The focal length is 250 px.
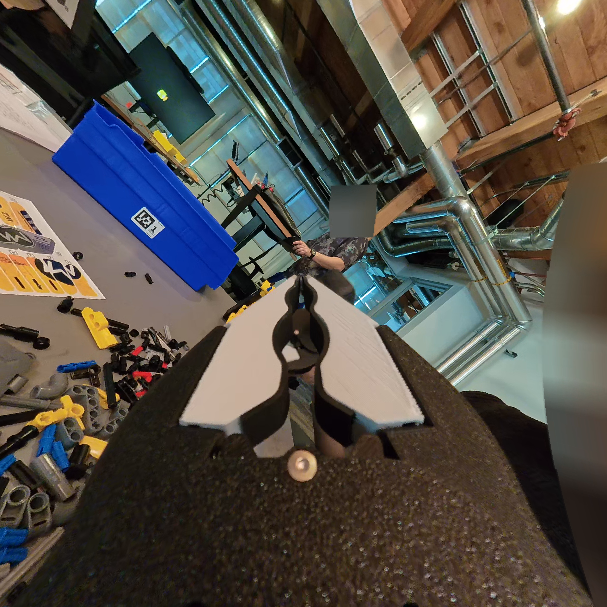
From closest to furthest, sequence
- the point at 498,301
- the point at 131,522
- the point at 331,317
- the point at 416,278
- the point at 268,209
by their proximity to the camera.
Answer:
the point at 131,522 → the point at 331,317 → the point at 268,209 → the point at 498,301 → the point at 416,278

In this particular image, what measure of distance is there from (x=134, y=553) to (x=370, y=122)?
4.547m

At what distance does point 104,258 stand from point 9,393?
0.207 m

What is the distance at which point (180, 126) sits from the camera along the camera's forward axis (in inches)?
196.63

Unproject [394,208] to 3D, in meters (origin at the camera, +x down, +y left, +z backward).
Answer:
(-1.103, -1.059, -2.967)

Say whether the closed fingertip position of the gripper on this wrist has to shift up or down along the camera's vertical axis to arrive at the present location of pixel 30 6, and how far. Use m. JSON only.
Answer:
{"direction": "up", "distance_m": 0.448}

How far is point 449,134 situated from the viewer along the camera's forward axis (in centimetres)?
287.8

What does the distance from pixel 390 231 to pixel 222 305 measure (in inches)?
164.18

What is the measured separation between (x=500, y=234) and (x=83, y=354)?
3191 millimetres

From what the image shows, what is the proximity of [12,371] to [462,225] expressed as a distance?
2.960m

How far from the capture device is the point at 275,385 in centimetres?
7.3

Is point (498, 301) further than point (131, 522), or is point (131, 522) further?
point (498, 301)

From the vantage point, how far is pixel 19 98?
16.13 inches

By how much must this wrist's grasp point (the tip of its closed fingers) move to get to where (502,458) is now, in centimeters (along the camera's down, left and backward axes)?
(4.9, -4.4, 9.6)

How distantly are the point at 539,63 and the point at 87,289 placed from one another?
10.841 ft

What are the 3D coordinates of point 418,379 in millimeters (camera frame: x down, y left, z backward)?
(22, -34, -75)

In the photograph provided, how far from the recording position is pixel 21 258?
0.652 feet

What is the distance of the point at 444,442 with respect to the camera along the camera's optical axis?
0.197 feet

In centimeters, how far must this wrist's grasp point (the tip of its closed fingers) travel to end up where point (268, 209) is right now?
161.0

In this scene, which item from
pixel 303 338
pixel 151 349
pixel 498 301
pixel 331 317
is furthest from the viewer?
pixel 498 301

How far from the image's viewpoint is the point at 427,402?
0.069 m

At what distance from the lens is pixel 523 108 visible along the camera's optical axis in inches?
90.06

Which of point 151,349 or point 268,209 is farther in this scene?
point 268,209

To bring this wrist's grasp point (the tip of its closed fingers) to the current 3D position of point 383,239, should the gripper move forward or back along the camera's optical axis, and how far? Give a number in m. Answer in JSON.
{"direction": "forward", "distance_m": 4.008}

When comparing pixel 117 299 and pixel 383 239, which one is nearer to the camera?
pixel 117 299

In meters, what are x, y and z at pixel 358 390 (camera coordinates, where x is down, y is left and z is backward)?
(0.025, -0.015, -0.072)

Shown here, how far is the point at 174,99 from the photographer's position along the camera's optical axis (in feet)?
15.953
